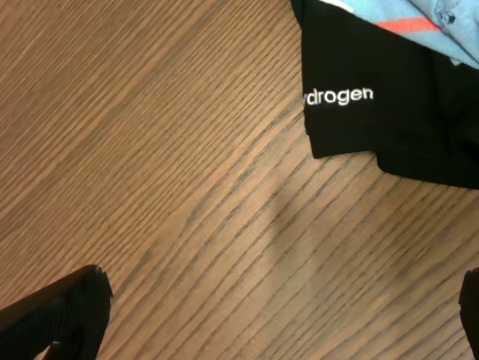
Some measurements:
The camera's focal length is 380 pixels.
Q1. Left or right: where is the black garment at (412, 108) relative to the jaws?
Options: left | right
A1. right

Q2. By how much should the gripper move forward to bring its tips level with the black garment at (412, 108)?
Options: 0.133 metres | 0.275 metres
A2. 0.133 metres

